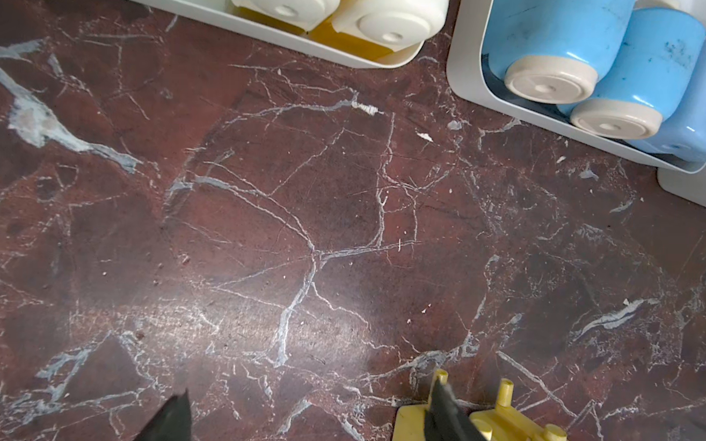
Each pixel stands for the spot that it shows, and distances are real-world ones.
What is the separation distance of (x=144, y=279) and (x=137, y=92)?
105mm

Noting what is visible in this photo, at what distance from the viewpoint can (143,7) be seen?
185 mm

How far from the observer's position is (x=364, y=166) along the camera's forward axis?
0.859 feet

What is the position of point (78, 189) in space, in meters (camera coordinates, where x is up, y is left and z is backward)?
(0.016, 0.156, -0.186)

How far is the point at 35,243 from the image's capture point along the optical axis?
0.181 m

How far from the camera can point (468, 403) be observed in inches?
13.67

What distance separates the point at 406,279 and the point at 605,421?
31.7 centimetres

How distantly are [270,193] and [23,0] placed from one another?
0.534 feet

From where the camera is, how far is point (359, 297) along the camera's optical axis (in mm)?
279

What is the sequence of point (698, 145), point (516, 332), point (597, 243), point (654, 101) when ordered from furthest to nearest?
point (597, 243)
point (516, 332)
point (698, 145)
point (654, 101)

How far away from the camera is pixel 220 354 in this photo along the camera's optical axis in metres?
0.239

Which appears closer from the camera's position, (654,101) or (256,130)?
(256,130)

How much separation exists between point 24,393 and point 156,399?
73 millimetres

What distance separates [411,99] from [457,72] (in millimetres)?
34

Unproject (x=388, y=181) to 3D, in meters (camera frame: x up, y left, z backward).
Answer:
(0.027, -0.024, -0.273)

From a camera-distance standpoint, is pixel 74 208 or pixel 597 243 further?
pixel 597 243

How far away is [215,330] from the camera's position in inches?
9.23

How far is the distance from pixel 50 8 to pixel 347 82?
17.4 cm

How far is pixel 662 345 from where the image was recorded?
1.521 ft

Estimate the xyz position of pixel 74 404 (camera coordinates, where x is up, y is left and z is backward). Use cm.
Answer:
(-10.6, 17.0, -20.4)

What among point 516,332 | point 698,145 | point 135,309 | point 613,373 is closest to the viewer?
point 135,309

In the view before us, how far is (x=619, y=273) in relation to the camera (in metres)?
0.407

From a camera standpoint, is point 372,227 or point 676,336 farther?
point 676,336
